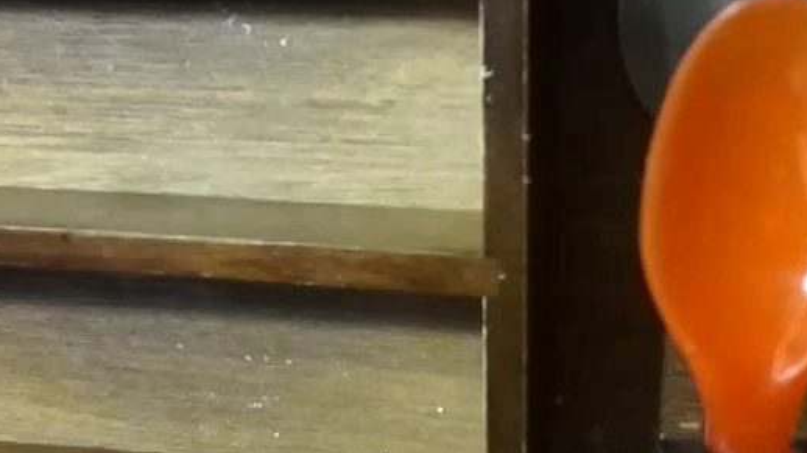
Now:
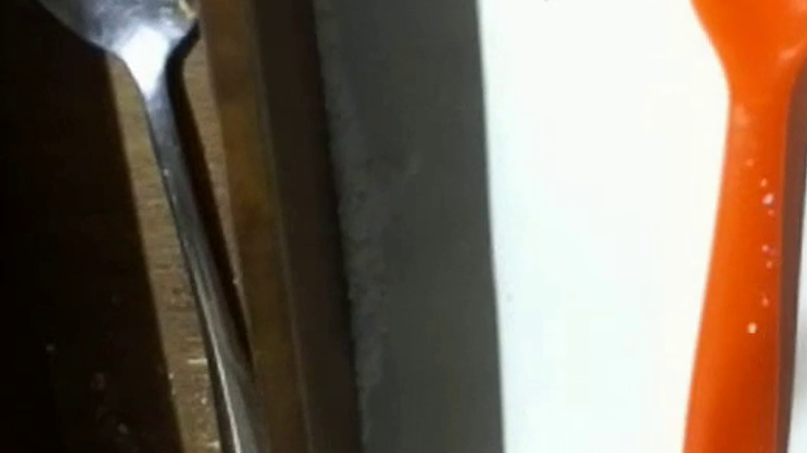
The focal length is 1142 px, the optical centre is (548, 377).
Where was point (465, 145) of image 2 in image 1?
out of view
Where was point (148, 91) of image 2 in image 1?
hidden
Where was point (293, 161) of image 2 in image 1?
out of view
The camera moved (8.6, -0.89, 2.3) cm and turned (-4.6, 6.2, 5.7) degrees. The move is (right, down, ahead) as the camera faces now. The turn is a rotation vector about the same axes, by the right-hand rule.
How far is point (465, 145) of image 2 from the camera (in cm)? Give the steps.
Match in image 1: out of view, so can't triangulate
Depth ≈ 25.2 cm
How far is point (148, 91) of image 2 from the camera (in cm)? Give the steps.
Match in image 1: hidden, so can't triangulate
Depth ≈ 23.8 cm
